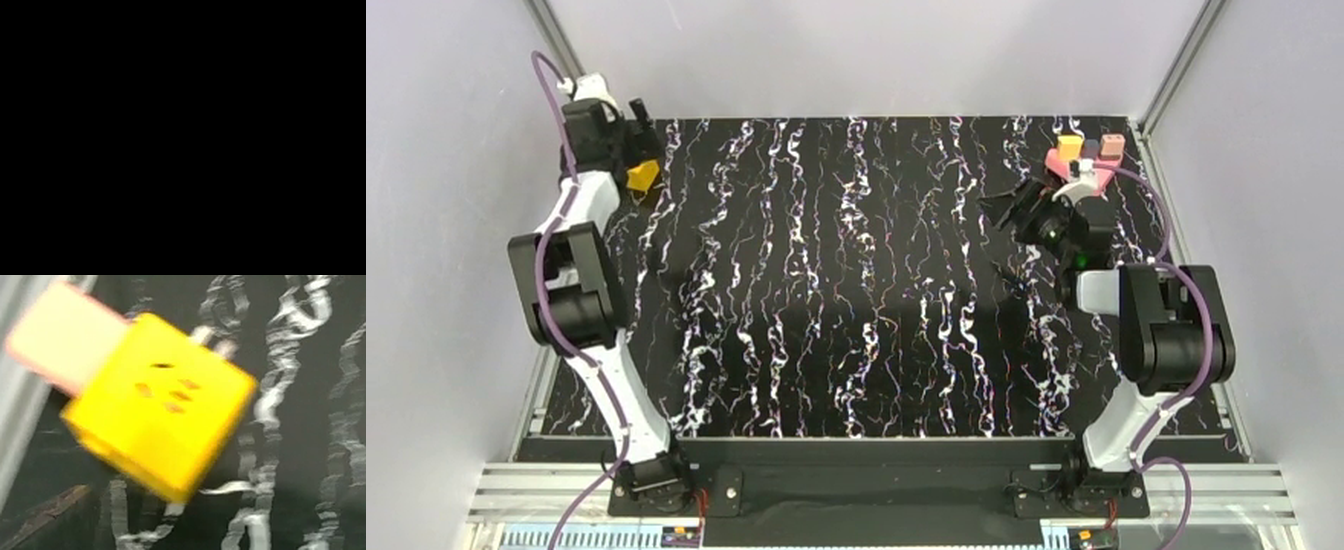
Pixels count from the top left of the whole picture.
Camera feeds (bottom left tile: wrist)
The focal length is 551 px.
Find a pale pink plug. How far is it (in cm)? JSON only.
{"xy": [62, 336], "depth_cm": 24.5}
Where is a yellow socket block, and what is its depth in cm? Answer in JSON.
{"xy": [161, 421], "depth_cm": 23.3}
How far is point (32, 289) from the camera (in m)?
0.34
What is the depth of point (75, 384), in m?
0.24
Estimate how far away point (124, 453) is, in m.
0.23
